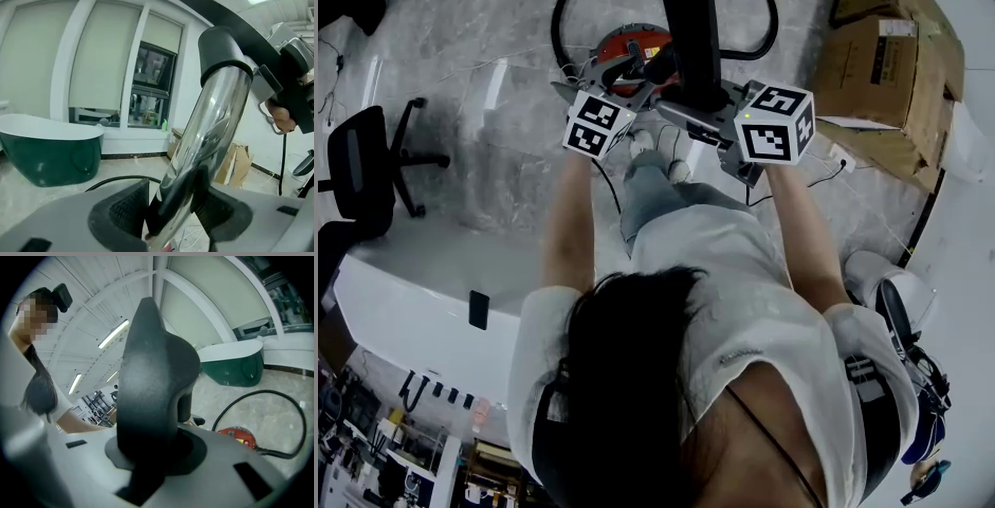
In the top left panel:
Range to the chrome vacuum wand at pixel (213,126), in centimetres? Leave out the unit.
8
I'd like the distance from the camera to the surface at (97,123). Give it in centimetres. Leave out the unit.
167
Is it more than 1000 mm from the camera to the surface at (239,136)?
Yes.
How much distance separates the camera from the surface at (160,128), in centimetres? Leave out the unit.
187
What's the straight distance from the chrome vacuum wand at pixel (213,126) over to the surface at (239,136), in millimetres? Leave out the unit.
2404
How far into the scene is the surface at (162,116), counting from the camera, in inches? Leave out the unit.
74
